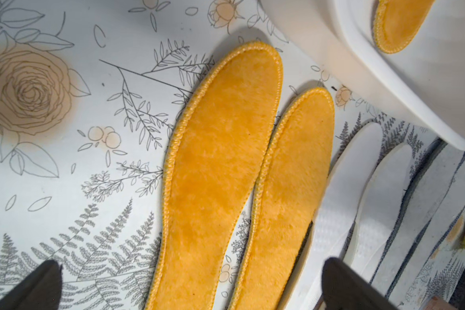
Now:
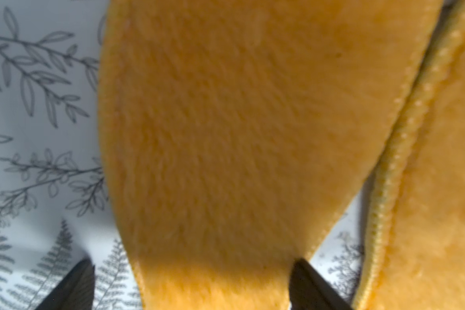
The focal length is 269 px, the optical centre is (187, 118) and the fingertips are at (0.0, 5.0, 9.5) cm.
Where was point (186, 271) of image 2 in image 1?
[187, 225]
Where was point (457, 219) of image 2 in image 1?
[280, 201]
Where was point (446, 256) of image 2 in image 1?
[277, 219]
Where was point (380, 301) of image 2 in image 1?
[256, 245]
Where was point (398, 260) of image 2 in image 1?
[263, 221]
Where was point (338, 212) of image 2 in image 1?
[244, 196]
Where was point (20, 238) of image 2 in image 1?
[105, 209]
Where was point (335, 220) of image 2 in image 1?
[242, 201]
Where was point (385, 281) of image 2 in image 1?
[258, 234]
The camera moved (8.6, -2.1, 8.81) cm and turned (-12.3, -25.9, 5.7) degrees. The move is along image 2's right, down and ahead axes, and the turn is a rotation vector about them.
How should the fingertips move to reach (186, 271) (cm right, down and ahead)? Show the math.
Same point in image 1: (187, 225)
Lens distortion: small
With the camera's turn undone = (187, 225) rotated by (12.3, 25.9, -5.7) degrees = (323, 163)
Disparity in x = 323 − 186 = 137 px
Pixels from centre = 323 − 187 = 136 px
Depth = (focal length × move right − pixels from centre × move ahead) ÷ disparity = (269 × 8.6 − 136 × 8.81) ÷ 137 = (2313.4 − 1198.16) ÷ 137 = 1115.24 ÷ 137 = 8.1 cm
Right of the camera ≈ 0.0 cm
Down from the camera ≈ 4.3 cm
Offset = (right, down, depth) − fingertips = (0.0, 4.3, 8.1) − (0.0, 5.0, 9.5) = (0.0, -0.7, -1.4) cm
Between the fingers? maybe
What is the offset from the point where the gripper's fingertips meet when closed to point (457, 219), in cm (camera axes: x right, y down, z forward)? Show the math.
Same point in image 1: (280, 201)
Lens distortion: small
With the camera's turn undone = (280, 201) rotated by (12.3, 25.9, -5.7) degrees = (454, 137)
Disparity in y = 137 − 219 = -82 px
Pixels from centre = 137 − 118 = 19 px
Depth = (focal length × move down − pixels from centre × move ahead) ÷ disparity = (269 × (-2.1) − 19 × 8.81) ÷ (-82) = (-564.9 − 167.39) ÷ (-82) = -732.29 ÷ (-82) = 8.9 cm
Right of the camera ≈ 9.0 cm
Down from the camera ≈ 3.1 cm
Offset = (right, down, depth) − fingertips = (9.0, 3.1, 8.9) − (0.0, 5.0, 9.5) = (9.0, -1.9, -0.6) cm
Between the fingers? no
